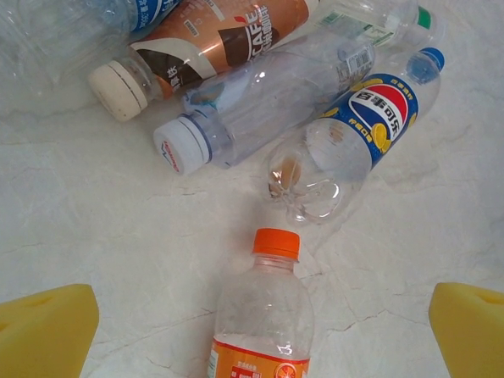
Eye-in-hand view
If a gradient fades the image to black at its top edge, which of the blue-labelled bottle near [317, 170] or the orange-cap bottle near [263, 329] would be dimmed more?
The blue-labelled bottle.
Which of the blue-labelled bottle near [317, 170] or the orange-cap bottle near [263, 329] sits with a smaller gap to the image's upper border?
The blue-labelled bottle.
